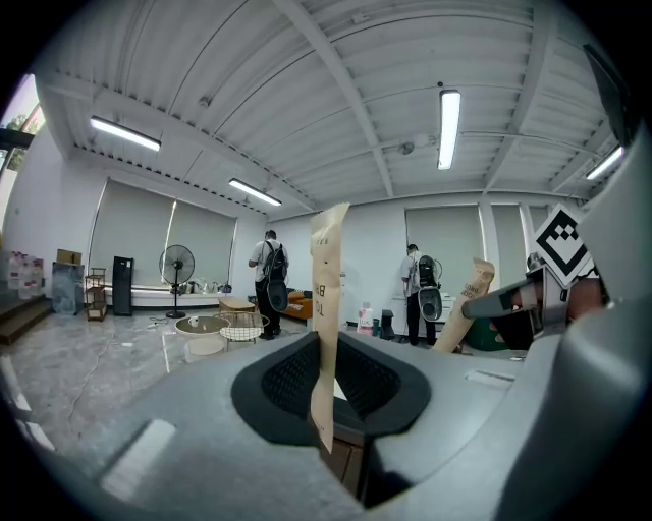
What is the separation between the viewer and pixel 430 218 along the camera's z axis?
108.67 inches

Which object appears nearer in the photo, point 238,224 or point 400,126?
point 400,126

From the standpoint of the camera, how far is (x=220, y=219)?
12.358 ft

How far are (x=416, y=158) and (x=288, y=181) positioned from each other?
2393 mm

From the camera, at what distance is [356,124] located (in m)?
1.540

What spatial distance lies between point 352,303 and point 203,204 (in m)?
4.400

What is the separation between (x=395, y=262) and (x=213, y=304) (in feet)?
14.614

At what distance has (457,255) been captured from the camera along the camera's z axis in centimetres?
242.7

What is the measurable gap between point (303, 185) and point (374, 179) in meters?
1.479

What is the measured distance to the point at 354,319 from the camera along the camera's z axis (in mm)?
3136

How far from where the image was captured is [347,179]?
9.173 feet

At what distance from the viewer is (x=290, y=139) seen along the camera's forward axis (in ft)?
6.056

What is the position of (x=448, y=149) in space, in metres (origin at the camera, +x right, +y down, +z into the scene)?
(1.482, -1.309, 1.295)

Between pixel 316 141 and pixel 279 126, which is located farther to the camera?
pixel 316 141

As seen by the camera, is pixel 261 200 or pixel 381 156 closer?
pixel 381 156

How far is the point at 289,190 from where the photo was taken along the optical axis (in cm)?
312.4

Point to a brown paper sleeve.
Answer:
(328, 306)

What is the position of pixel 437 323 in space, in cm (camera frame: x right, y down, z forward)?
(180.6, 103.0, 202.4)
